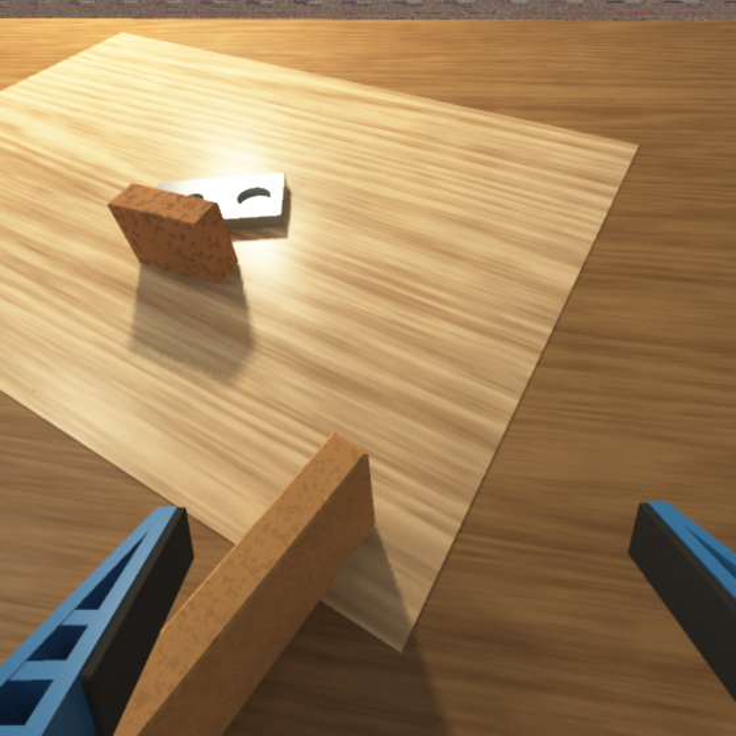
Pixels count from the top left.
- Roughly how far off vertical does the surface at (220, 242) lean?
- 0°.
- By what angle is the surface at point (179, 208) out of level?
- 0°.
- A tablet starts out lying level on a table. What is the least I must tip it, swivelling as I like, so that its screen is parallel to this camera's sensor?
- 36°.
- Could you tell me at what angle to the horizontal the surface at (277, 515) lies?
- 0°.
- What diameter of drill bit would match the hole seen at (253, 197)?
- 0.8 inches.
